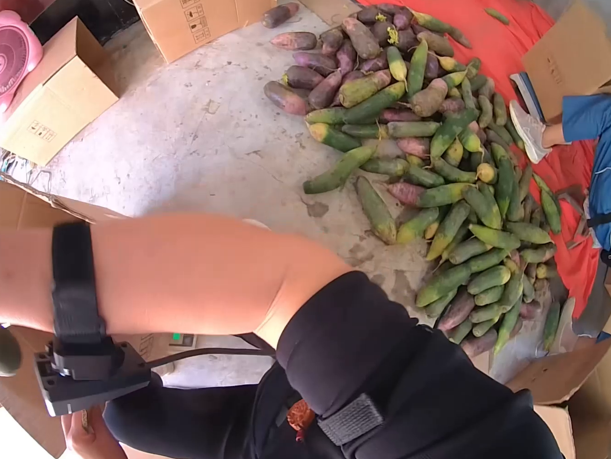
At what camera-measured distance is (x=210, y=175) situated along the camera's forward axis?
0.806 meters

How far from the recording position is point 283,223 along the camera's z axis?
31.05 inches

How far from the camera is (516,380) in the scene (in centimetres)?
67.0

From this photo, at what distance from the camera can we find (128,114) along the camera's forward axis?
831 mm

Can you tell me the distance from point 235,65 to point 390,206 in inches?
28.35

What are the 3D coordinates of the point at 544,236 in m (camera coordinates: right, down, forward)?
(0.808, 0.021, 0.696)

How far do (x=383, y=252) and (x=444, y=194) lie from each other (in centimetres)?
24.5

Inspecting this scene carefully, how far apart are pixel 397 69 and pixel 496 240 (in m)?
0.585

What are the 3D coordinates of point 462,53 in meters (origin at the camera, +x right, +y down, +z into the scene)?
(0.676, -0.760, 0.897)

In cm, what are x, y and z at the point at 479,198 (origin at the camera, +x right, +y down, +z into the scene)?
(46.0, -8.2, 64.0)

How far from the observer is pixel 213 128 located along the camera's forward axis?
0.828m

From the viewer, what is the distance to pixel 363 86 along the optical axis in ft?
2.368

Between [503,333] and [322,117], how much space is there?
89.1cm

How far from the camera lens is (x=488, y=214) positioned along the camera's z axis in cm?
65.7

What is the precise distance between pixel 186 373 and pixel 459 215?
0.924 metres

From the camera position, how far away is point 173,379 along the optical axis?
72.1cm

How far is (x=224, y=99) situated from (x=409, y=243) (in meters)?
0.739

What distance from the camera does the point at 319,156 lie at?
0.816 metres
